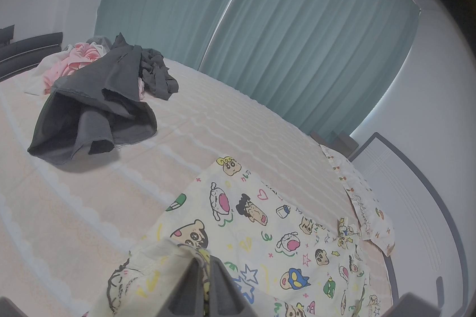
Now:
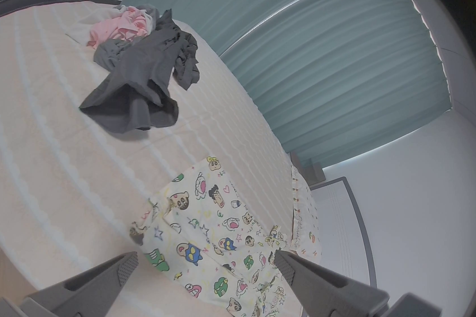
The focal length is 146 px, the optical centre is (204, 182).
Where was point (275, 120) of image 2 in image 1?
[280, 107]
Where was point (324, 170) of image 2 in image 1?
[352, 135]
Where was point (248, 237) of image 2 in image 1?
[318, 252]
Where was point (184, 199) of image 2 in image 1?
[197, 234]
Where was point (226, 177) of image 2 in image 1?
[255, 179]
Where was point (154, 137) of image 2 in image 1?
[127, 156]
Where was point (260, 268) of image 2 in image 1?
[345, 286]
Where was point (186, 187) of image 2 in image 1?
[195, 213]
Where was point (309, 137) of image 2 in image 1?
[321, 109]
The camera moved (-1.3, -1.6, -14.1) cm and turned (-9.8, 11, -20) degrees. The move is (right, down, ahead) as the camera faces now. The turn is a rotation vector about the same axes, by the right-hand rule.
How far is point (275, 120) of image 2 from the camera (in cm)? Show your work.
In image 1: (280, 107)
Lens distortion: too large to triangulate
Depth by eye ≈ 139.5 cm
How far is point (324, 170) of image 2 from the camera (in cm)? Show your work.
In image 1: (352, 135)
Lens distortion: too large to triangulate
Depth by eye ≈ 141.0 cm
